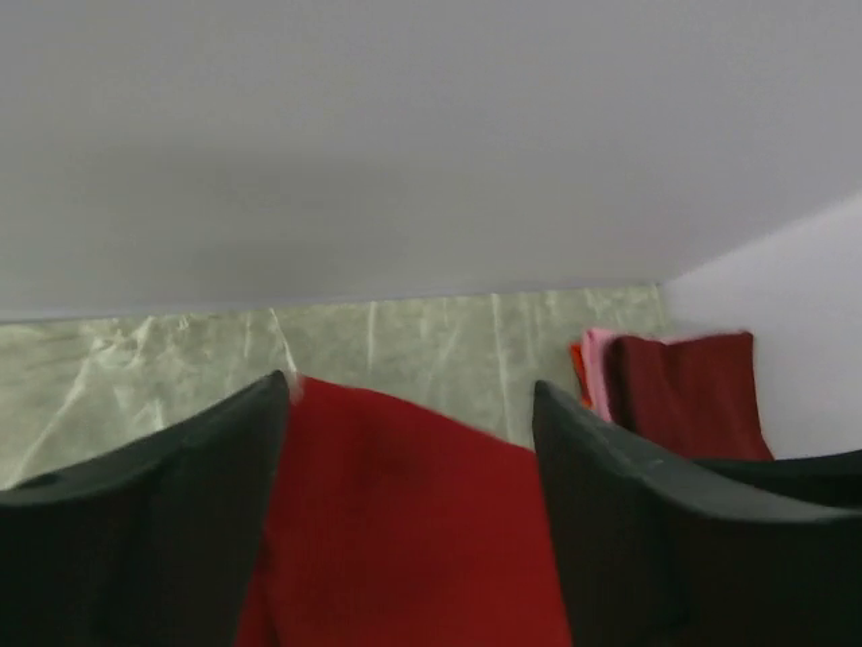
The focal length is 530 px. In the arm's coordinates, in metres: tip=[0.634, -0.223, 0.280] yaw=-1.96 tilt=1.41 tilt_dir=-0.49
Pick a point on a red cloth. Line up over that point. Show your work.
Red cloth: pixel (408, 538)
Going straight down, the gripper lands at: (205, 507)
Offset right in the picture ≈ 0.144 m
Offset up in the picture ≈ -0.008 m
Picture right, in the arm's axes = (cos(yaw), sin(yaw)) = (cos(-1.96), sin(-1.96)) = (-0.379, -0.925)
Picture up, in the arm's axes = (-sin(yaw), cos(yaw)) = (0.925, -0.379)
Move = offset right × picture right + offset up × picture up = 0.144 × (-0.379, -0.925) + (-0.008) × (0.925, -0.379) = (-0.062, -0.130) m
Target = tip + move = (0.634, -0.223) + (-0.062, -0.130) = (0.572, -0.353) m
Distance to move = √((-0.062)² + (-0.130)²) = 0.144 m
Lined up before moving (within 0.02 m)? 0.144 ≥ 0.02, so no
